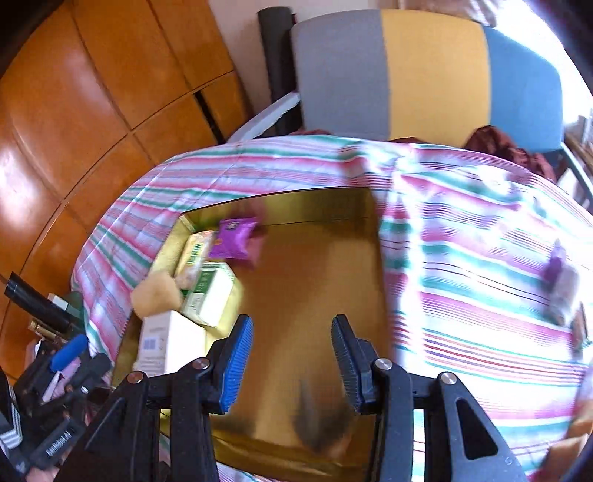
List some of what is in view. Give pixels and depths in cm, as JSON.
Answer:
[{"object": "green box", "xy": [208, 293], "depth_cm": 23.5}, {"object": "striped tablecloth", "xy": [463, 267], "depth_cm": 20.0}, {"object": "gold tin", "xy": [319, 211], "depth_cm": 27.9}]

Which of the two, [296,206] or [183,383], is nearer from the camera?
[183,383]

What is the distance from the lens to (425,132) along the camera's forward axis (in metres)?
0.63

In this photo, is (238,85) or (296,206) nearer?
(296,206)

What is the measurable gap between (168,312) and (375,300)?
209 mm

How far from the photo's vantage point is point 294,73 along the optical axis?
75.9cm

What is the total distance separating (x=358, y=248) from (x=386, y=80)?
0.74 metres

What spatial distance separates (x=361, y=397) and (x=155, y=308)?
23.0cm

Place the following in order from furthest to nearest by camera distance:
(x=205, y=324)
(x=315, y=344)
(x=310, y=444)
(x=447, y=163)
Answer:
(x=447, y=163) → (x=205, y=324) → (x=315, y=344) → (x=310, y=444)

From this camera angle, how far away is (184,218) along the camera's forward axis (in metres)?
0.32

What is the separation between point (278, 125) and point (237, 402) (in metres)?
0.98

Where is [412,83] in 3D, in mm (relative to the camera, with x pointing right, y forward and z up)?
(417, 524, 603)

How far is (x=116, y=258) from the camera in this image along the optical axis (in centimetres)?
39.1

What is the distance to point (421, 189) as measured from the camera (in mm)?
283

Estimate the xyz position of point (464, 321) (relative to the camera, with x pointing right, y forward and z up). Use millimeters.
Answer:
(172, 171, -62)

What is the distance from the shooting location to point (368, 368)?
0.07 metres

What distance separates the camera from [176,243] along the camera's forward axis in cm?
30.5

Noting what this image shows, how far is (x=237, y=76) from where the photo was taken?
100.1 centimetres
